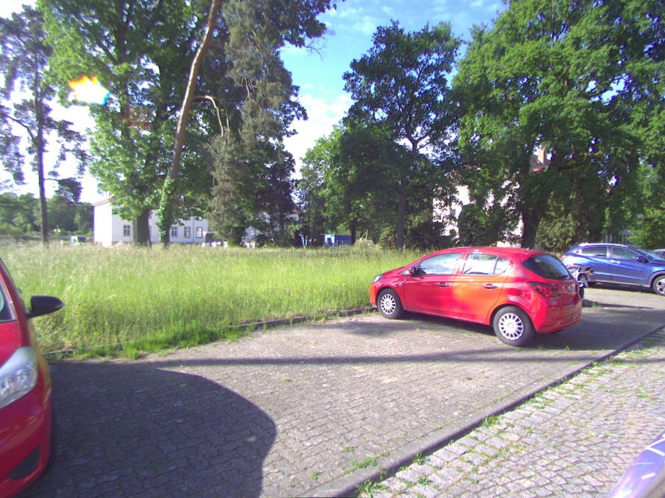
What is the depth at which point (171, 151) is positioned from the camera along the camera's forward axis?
25847 millimetres

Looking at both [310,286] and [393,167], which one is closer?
[310,286]

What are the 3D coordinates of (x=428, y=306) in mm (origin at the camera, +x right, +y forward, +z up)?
(1762, 7618, -1008)

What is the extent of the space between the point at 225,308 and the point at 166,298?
101cm

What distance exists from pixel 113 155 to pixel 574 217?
48583 millimetres

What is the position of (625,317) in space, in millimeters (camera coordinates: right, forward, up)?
(6228, 8852, -1407)

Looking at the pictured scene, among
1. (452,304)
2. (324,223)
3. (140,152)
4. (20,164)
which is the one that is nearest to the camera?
(452,304)

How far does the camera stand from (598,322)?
26.9 ft

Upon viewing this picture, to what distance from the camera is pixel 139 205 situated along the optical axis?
90.1 ft

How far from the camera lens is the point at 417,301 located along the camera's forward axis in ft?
25.5

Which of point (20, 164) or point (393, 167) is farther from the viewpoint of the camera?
point (20, 164)

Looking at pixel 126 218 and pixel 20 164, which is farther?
pixel 20 164

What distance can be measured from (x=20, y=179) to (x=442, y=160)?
37137mm

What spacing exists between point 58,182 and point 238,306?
37.8 m

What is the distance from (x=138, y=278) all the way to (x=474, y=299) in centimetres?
560

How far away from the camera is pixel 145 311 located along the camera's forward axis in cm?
651

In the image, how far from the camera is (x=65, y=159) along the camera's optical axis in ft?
128

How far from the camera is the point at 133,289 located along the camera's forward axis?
263 inches

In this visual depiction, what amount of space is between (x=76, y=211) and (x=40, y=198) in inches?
113

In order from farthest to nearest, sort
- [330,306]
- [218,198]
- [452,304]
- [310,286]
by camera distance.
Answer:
[218,198]
[310,286]
[330,306]
[452,304]

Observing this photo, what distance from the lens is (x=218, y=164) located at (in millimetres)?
21706

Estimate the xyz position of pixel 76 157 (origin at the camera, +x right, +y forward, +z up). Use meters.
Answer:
(-23.87, 38.14, 8.20)

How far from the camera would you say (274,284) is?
28.8ft
